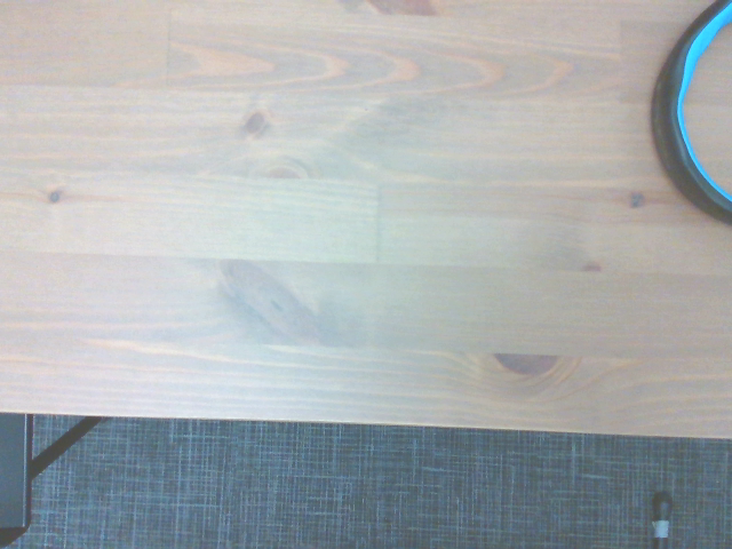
Q: I want to know how far the spot at (378, 504) is from the camera.
A. 496 mm B. 1503 mm C. 718 mm D. 1038 mm
A: D
Q: I want to know how far the spot at (388, 511) is from the camera.
A. 627 mm B. 229 mm C. 379 mm D. 1038 mm
A: D
Q: I want to know how far the spot at (562, 143) is from the camera.
A. 36 mm B. 79 mm C. 171 mm D. 370 mm
A: D
Q: I want to know how far the spot at (238, 161) is from the camera.
A. 372 mm B. 786 mm
A: A
Q: I want to know how far the spot at (636, 344) is from the camera.
A. 364 mm B. 130 mm C. 609 mm D. 217 mm
A: A
Q: I want to know how far the spot at (525, 237) is from the camera.
A. 368 mm B. 107 mm C. 683 mm D. 198 mm
A: A
Q: What depth would a depth sensor at the camera report for the spot at (711, 372)?
A. 203 mm B. 113 mm C. 362 mm D. 63 mm
A: C
